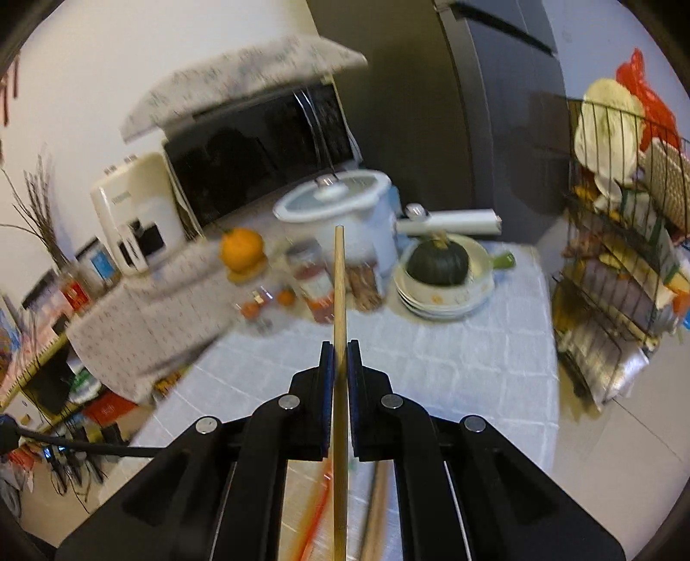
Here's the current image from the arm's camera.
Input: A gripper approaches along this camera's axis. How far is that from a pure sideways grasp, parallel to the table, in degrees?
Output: 35 deg
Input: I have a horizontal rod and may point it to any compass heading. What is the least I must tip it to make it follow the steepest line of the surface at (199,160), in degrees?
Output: 90 deg
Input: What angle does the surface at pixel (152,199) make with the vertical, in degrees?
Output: 3 deg
